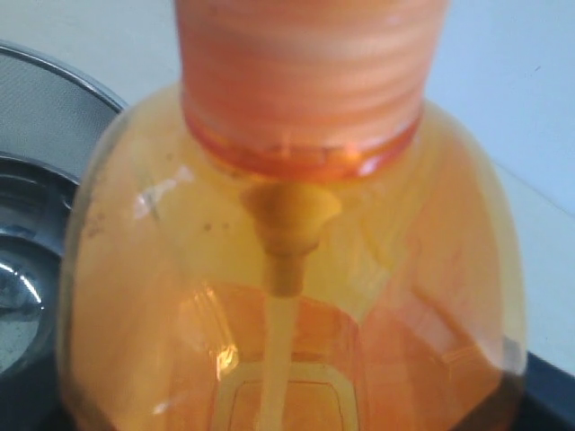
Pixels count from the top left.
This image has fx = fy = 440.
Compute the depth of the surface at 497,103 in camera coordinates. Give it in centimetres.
Around 40.7 centimetres.

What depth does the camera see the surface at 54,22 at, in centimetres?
Around 33.7 centimetres.

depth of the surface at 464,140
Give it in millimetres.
Around 440 millimetres.

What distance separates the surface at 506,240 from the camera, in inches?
Around 16.7 inches.

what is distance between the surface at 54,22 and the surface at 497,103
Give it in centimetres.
Around 37.7 centimetres.

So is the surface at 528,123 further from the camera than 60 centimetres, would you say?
Nope.

